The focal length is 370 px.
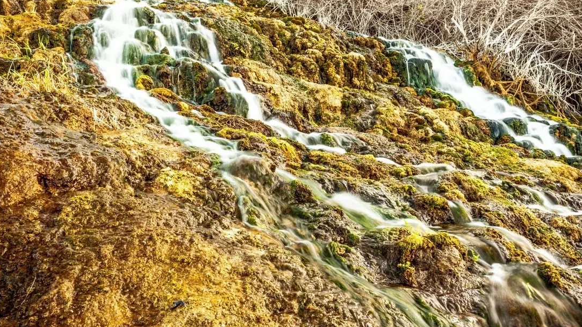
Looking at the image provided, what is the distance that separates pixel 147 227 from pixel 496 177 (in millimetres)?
5370

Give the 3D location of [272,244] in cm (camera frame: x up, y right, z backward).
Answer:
(-58, -13, -262)

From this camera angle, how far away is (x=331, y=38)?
1026 cm

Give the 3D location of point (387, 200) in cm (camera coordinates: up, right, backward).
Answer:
(-42, 110, -416)

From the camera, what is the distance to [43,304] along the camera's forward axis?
5.17ft

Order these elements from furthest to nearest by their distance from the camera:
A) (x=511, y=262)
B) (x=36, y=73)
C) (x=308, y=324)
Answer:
(x=36, y=73) → (x=511, y=262) → (x=308, y=324)

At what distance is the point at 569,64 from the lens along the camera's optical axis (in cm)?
1171

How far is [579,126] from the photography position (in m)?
9.79

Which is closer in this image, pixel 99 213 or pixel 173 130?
pixel 99 213

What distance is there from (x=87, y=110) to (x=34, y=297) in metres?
2.52

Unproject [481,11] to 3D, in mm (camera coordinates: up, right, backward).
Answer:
(4905, 6127, -11846)

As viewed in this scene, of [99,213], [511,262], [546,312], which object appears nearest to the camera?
[99,213]

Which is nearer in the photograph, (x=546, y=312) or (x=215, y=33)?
(x=546, y=312)

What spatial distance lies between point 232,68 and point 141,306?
6.20 metres

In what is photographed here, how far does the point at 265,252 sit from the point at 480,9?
506 inches

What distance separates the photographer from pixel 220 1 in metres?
12.0

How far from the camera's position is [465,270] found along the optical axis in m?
3.09

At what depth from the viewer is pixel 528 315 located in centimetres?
283

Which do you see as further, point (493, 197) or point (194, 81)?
point (194, 81)

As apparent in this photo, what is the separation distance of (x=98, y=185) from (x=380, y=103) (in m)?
6.67

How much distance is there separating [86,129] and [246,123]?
8.34ft

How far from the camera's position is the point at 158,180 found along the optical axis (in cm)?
300

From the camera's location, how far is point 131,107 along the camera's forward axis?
4.66m
